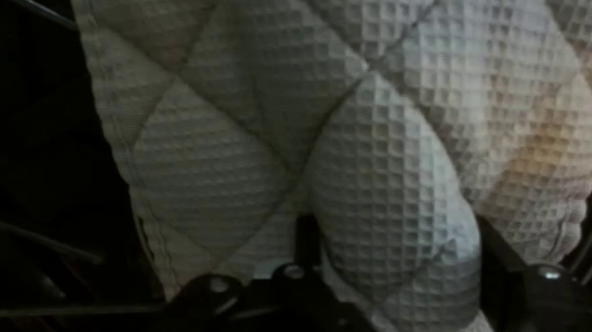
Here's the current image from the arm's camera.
| 3D distance between the surface at x=50, y=97 and the surface at x=446, y=248 | 7.3 inches. |
| distance from camera to the surface at x=494, y=125 | 5.7 inches. |
| 3D dist the surface at x=494, y=125 to the surface at x=202, y=98 | 3.4 inches. |
| range the surface at x=416, y=53 to the surface at x=530, y=60 | 1.5 inches. |
| the surface at x=50, y=97 camera depth | 8.8 inches. |
| distance from camera to the surface at x=446, y=248 | 5.3 inches. |
